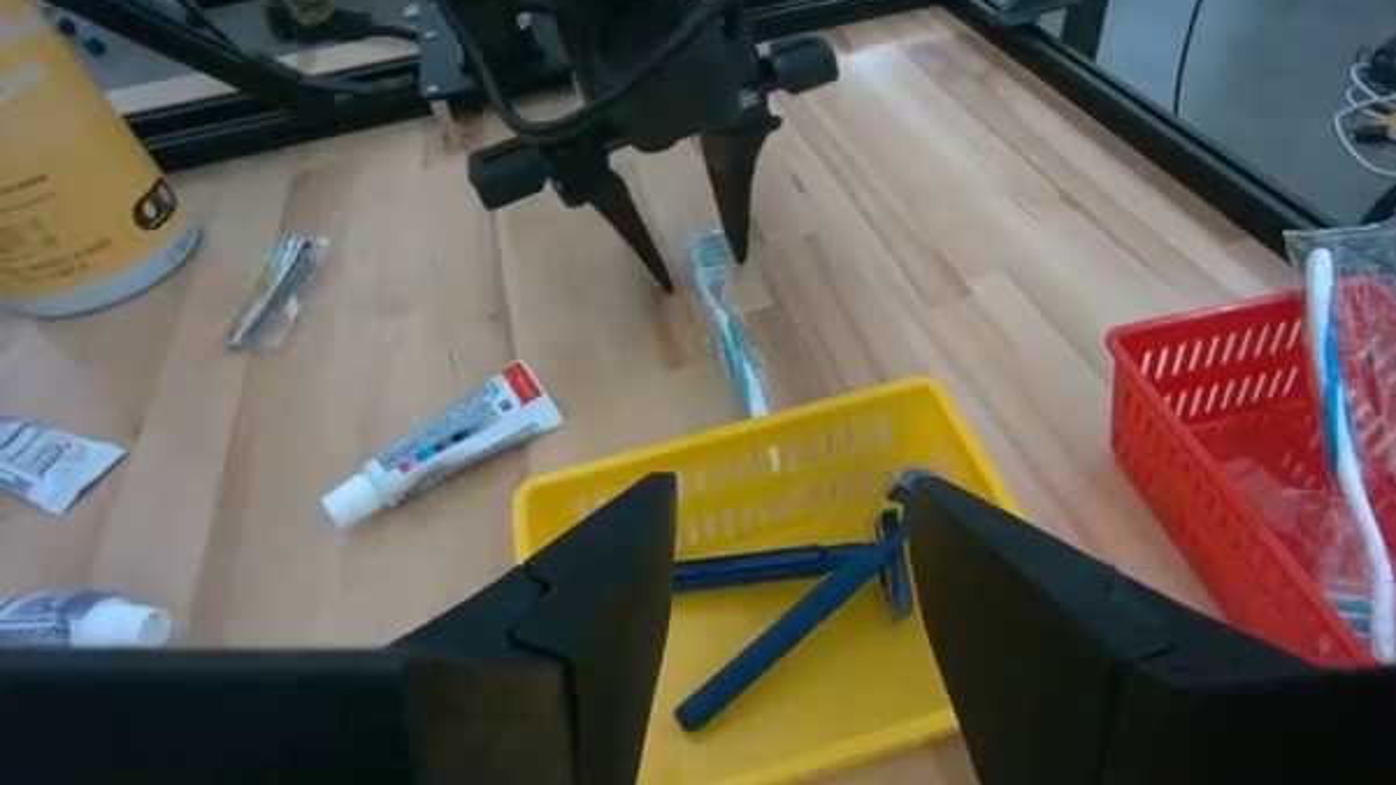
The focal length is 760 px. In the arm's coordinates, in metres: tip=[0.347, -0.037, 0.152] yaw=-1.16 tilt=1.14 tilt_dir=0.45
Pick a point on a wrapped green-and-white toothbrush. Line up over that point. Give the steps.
Wrapped green-and-white toothbrush: at (732, 349)
Spot straight below the gripper: (822, 760)
Error right in the picture ≈ -0.028 m
Error up in the picture ≈ 0.202 m
Picture right, in the arm's axes = (cos(yaw), sin(yaw)) = (cos(-1.16), sin(-1.16)) = (0.399, -0.917)
Picture up, in the arm's axes = (-sin(yaw), cos(yaw)) = (0.917, 0.399)
Move = error right × picture right + error up × picture up = -0.028 × (0.399, -0.917) + 0.202 × (0.917, 0.399) = (0.174, 0.106) m
Target = tip + move = (0.347, -0.037) + (0.174, 0.106) = (0.521, 0.069) m
Length of the move = √(0.174² + 0.106²) = 0.204 m
Lined up before the move (within 0.02 m)? 0.204 ≥ 0.02, so no
